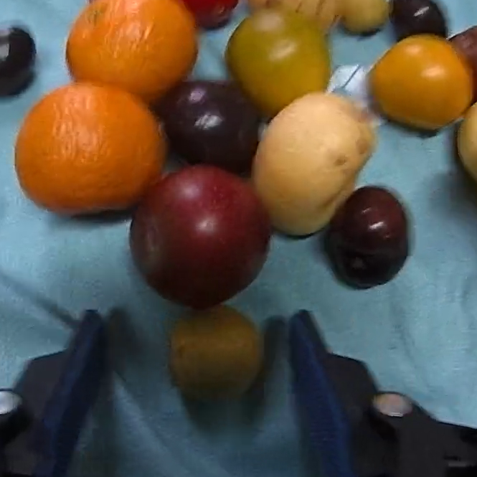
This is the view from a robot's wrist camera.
The orange located at (89, 144) has a width of 4.3 cm.
